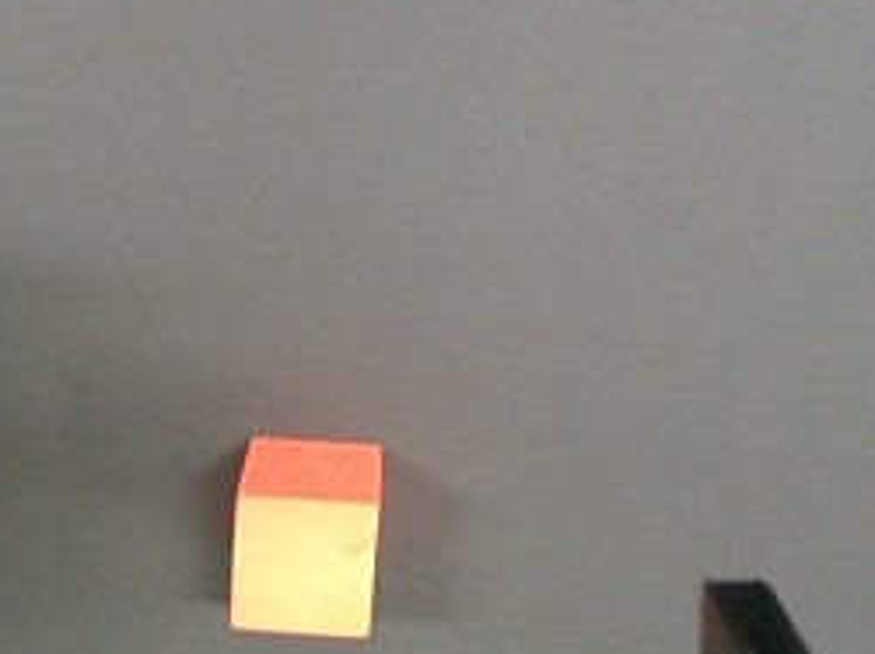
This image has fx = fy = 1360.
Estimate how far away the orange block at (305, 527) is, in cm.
59.0
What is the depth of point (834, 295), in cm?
60.8
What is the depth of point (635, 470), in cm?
62.6
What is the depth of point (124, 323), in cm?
61.7
